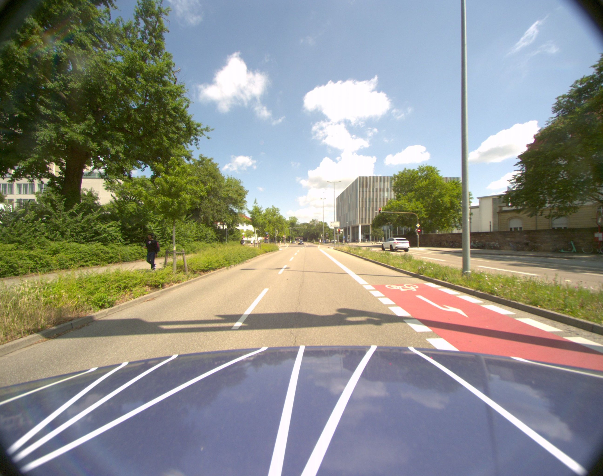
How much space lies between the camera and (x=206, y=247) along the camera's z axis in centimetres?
2250

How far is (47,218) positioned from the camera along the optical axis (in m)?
10.9

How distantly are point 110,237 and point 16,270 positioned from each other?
453 cm

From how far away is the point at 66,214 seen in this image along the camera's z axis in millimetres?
11658

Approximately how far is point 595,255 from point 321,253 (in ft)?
74.7

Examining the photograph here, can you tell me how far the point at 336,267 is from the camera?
461 inches

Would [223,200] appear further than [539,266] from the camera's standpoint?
Yes

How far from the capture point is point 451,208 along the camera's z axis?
129 feet

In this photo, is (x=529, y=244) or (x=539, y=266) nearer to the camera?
(x=539, y=266)

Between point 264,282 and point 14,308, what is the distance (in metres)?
5.88

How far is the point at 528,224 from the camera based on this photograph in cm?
3489

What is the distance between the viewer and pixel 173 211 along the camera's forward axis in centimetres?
747

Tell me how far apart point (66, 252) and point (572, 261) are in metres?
31.2

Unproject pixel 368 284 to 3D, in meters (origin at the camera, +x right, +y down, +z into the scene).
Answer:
(2.31, 1.55, 7.46)

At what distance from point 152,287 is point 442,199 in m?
41.3

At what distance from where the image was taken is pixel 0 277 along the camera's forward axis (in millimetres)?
7471

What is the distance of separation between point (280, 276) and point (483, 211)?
7212 centimetres

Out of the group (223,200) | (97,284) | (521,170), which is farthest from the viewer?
(223,200)

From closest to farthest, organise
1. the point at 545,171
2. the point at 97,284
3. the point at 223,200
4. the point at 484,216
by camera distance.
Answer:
the point at 97,284 < the point at 545,171 < the point at 223,200 < the point at 484,216

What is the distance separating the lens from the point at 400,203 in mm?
37923

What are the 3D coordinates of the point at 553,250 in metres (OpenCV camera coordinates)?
(24.05, 1.00, 20.34)

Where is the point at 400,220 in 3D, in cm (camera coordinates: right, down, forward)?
(1812, -375, 3947)

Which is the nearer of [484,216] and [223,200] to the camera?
[223,200]
